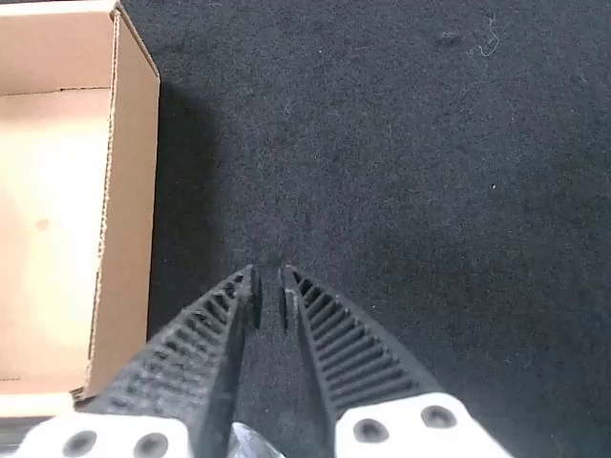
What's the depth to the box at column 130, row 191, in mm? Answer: 176 mm
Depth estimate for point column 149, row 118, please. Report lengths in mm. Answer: 204 mm
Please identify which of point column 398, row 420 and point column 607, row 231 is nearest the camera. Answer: Point column 398, row 420
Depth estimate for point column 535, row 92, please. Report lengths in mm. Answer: 211 mm
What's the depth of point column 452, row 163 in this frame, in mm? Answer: 204 mm
